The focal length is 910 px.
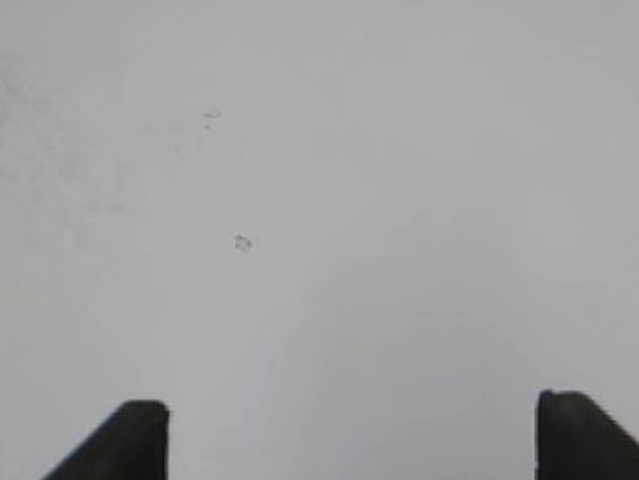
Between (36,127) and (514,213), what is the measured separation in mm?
231

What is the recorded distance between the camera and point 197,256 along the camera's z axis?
405mm

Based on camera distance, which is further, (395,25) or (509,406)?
(395,25)

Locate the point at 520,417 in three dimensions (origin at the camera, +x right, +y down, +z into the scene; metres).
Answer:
(0.081, 0.071, 0.363)

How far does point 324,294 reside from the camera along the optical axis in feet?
1.300

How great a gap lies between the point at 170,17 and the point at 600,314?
274 mm

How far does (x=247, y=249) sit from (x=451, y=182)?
0.105 metres

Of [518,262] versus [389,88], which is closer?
[518,262]

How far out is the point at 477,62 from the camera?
493 mm

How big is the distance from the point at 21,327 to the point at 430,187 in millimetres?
193

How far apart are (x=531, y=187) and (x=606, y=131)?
2.32 inches

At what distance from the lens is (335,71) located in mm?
483

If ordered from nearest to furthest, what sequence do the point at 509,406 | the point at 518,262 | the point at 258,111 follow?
the point at 509,406 → the point at 518,262 → the point at 258,111

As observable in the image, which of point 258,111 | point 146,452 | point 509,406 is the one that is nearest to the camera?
point 146,452

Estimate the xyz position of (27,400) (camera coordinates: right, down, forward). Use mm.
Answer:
(-113, 62, 360)

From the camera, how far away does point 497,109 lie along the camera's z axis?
472mm

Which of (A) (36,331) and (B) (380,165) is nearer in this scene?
(A) (36,331)

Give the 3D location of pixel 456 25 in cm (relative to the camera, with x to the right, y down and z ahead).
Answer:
(7.6, -11.9, 51.0)

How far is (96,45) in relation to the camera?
1.594ft

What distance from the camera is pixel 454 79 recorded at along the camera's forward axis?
1.587 ft

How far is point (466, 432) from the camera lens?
14.10 inches

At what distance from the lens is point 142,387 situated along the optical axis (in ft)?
1.197

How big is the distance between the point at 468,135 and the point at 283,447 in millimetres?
193
